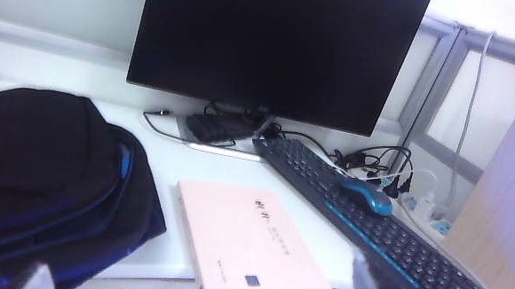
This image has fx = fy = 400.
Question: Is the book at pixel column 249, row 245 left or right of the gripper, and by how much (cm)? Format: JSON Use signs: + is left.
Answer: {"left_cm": -2.0}

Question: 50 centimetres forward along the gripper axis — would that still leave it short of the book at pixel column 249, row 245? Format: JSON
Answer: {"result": false}

